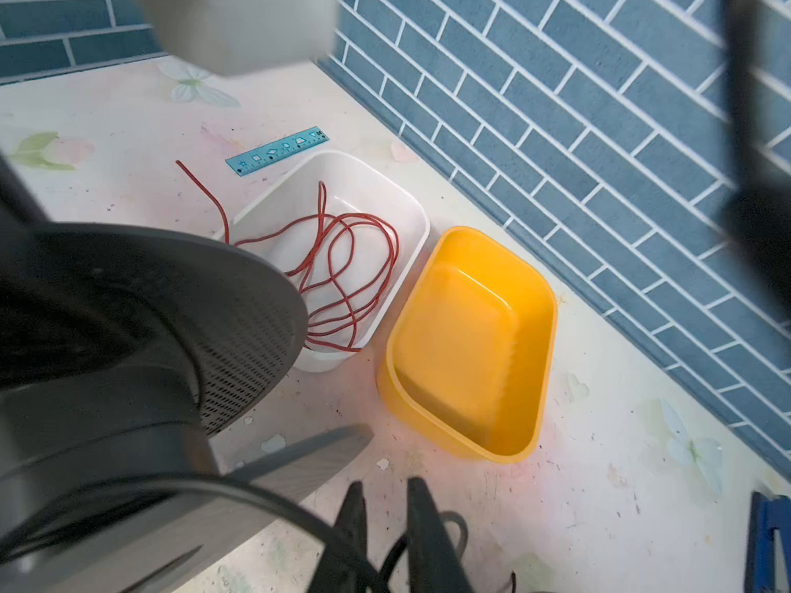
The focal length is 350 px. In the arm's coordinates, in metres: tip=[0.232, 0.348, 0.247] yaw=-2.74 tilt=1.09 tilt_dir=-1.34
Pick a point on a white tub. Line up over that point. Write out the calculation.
White tub: pixel (359, 188)
Spot straight below the gripper: (290, 535)
Gap right in the picture ≈ 0.036 m
Gap up in the picture ≈ 0.355 m
Picture right, in the arm's axes = (cos(yaw), sin(yaw)) = (cos(-2.74), sin(-2.74)) = (-0.920, -0.391)
Picture up, in the arm's axes = (-sin(yaw), cos(yaw)) = (0.391, -0.920)
Move = gap right × picture right + gap up × picture up = 0.036 × (-0.920, -0.391) + 0.355 × (0.391, -0.920) = (0.106, -0.341) m
New position = tip + move = (0.232, 0.348) + (0.106, -0.341) = (0.338, 0.007) m
Length of the move = √(0.106² + (-0.341)²) = 0.357 m
Already lined up (within 0.02 m)? 0.357 ≥ 0.02, so no
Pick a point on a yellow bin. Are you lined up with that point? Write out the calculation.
Yellow bin: pixel (466, 365)
Spot straight below the gripper: (290, 535)
Gap right in the picture ≈ 0.181 m
Gap up in the picture ≈ 0.158 m
Picture right, in the arm's axes = (cos(yaw), sin(yaw)) = (cos(-2.74), sin(-2.74)) = (-0.920, -0.391)
Picture up, in the arm's axes = (-sin(yaw), cos(yaw)) = (0.391, -0.920)
Move = gap right × picture right + gap up × picture up = 0.181 × (-0.920, -0.391) + 0.158 × (0.391, -0.920) = (-0.105, -0.216) m
New position = tip + move = (0.232, 0.348) + (-0.105, -0.216) = (0.127, 0.132) m
Length of the move = √((-0.105)² + (-0.216)²) = 0.240 m
Lined up (within 0.02 m)? 0.240 ≥ 0.02, so no
